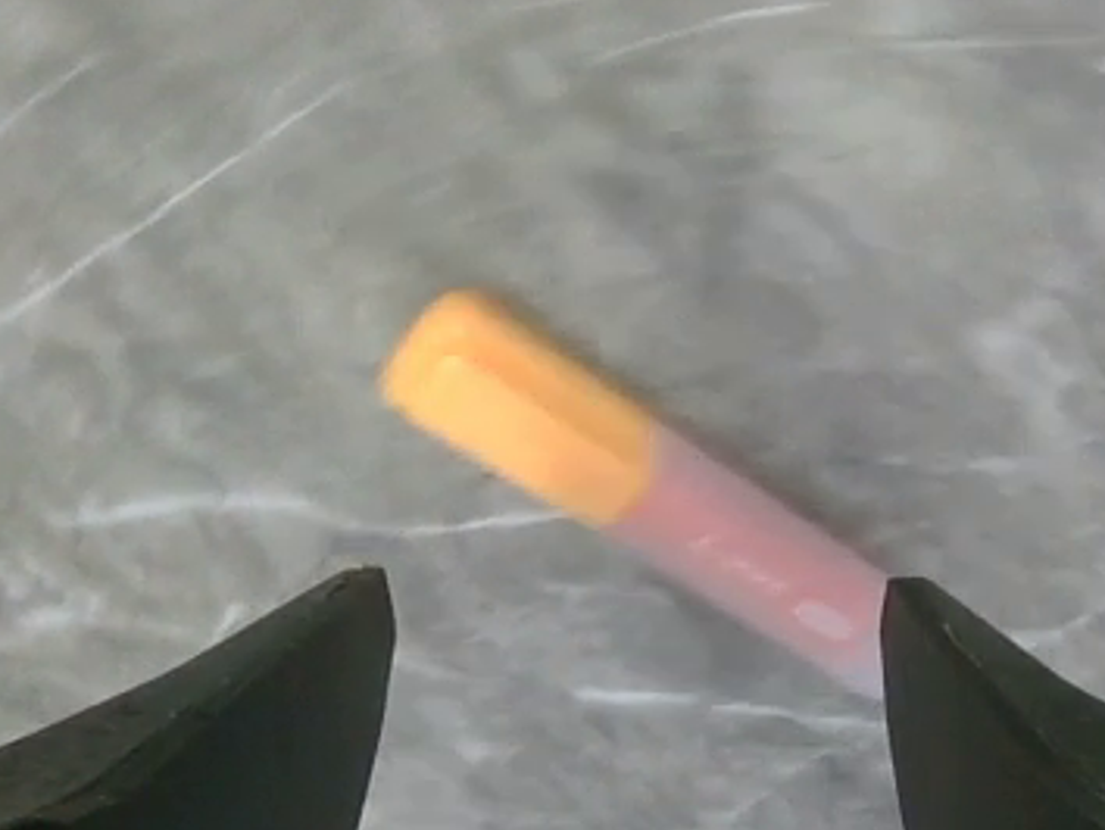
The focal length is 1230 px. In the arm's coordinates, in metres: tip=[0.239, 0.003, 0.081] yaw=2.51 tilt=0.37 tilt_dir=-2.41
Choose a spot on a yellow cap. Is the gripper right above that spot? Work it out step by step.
Yellow cap: pixel (472, 375)
Spot straight below the gripper: (612, 348)
Gap right in the image ≈ -0.023 m
Gap up in the image ≈ 0.003 m
Image right, in the arm's axes = (cos(yaw), sin(yaw)) = (cos(2.51), sin(2.51)) = (-0.807, 0.590)
Image up, in the arm's axes = (-sin(yaw), cos(yaw)) = (-0.590, -0.807)
Move = gap right × image right + gap up × image up = -0.023 × (-0.807, 0.590) + 0.003 × (-0.590, -0.807) = (0.017, -0.016) m
Goal = tip + move = (0.239, 0.003) + (0.017, -0.016) = (0.256, -0.013) m
Length of the move = √(0.017² + (-0.016)²) = 0.023 m
Lined up (within 0.02 m)? 0.023 ≥ 0.02, so no
